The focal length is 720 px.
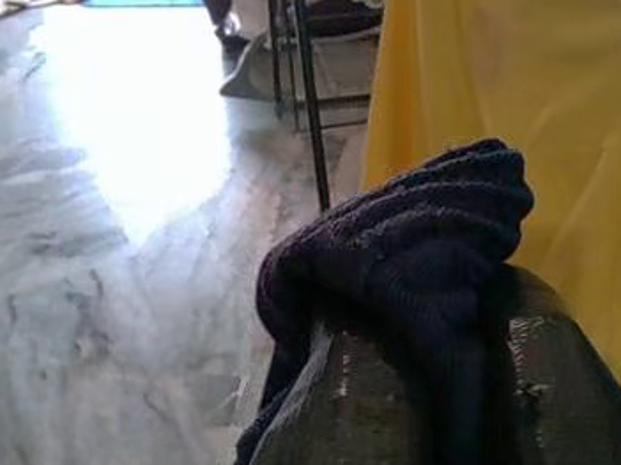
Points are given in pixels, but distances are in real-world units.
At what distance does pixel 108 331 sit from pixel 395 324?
1181mm

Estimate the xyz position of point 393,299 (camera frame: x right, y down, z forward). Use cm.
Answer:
(0.8, 0.6, 6.7)

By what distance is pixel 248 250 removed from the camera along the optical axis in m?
1.336

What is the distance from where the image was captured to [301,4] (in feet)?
3.402

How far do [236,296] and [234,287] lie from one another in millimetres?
26

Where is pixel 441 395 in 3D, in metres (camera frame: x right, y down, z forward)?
(0.012, 0.015, 0.063)

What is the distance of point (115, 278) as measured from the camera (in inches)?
51.02

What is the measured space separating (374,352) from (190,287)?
48.03 inches

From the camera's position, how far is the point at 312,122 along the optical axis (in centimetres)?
105.8

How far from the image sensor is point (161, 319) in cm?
120.4

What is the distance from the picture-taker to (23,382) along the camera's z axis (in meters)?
1.112

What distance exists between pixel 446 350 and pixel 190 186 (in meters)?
1.487

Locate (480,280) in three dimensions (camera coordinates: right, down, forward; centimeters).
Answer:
(1.9, 0.5, 7.7)

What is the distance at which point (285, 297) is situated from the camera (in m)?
0.083

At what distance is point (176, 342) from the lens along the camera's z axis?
116.0 cm

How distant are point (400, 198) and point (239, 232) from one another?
1.314 meters

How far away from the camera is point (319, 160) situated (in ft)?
3.496

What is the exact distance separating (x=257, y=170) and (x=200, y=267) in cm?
33.0
